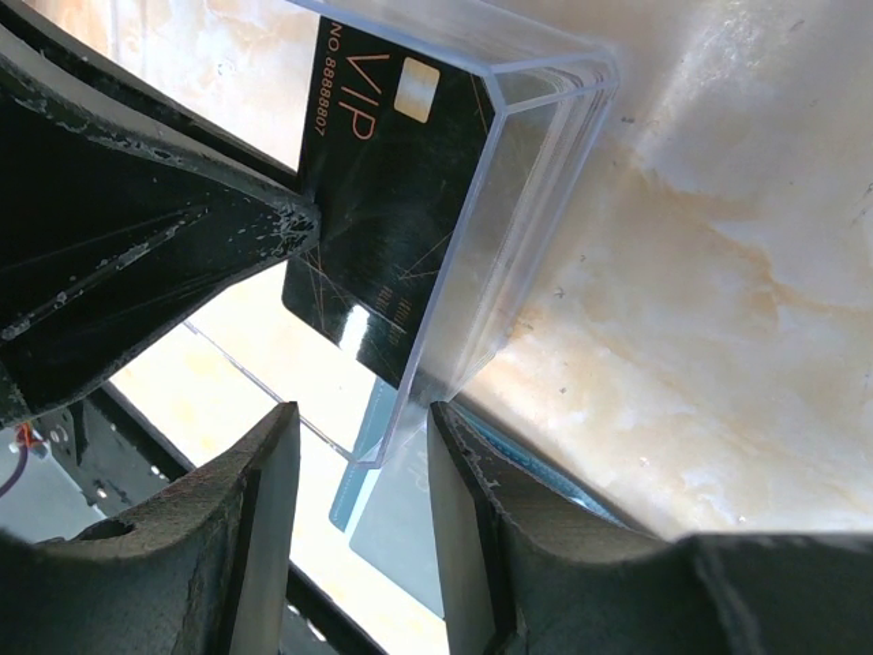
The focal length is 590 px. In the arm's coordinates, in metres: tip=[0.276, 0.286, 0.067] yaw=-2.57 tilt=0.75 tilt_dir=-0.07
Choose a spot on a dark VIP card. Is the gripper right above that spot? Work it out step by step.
Dark VIP card: pixel (397, 108)
Spot straight below the gripper: (387, 395)
Gap right in the picture ≈ 0.005 m
Gap up in the picture ≈ 0.072 m
Picture right, in the arm's axes = (cos(yaw), sin(yaw)) = (cos(-2.57), sin(-2.57)) = (-0.841, -0.541)
Picture up, in the arm's axes = (-sin(yaw), cos(yaw)) = (0.541, -0.841)
Move = gap right × picture right + gap up × picture up = 0.005 × (-0.841, -0.541) + 0.072 × (0.541, -0.841) = (0.035, -0.063) m
Target = tip + move = (0.276, 0.286) + (0.035, -0.063) = (0.311, 0.223) m
Length of the move = √(0.035² + (-0.063)²) = 0.072 m
Lined up (within 0.02 m)? 0.072 ≥ 0.02, so no
